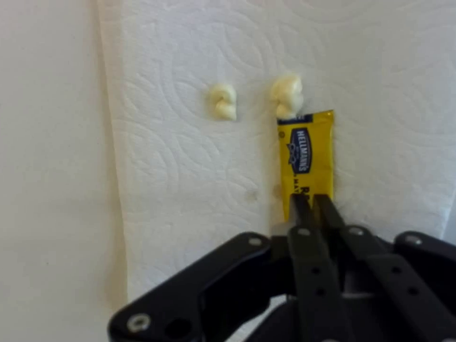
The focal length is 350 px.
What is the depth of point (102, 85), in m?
0.180
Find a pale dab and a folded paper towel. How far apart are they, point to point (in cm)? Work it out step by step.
Pale dab: at (288, 97), depth ≈ 17.2 cm
Folded paper towel: at (189, 213), depth ≈ 20.1 cm
Difference across the image ≈ 8.1 cm
Depth difference = 20.1 − 17.2 = 2.9 cm
Distance = √(difference across the image² + depth difference²) = √(8.1² + 2.9²) = 8.6 cm
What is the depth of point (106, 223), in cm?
20.9
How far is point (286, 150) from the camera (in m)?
0.182
